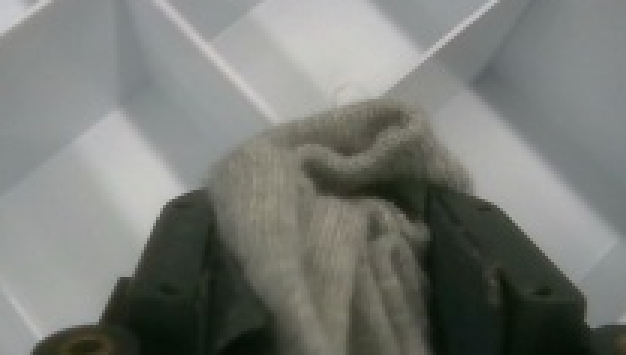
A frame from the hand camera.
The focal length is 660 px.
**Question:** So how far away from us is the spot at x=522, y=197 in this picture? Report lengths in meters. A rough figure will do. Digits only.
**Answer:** 0.19

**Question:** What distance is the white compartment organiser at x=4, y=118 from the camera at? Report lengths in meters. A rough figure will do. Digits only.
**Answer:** 0.15

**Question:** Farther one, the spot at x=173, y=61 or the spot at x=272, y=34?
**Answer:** spot at x=272, y=34

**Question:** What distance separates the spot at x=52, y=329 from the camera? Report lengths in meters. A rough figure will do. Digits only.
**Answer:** 0.16

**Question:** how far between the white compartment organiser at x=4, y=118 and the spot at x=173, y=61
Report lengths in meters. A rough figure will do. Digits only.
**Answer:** 0.04

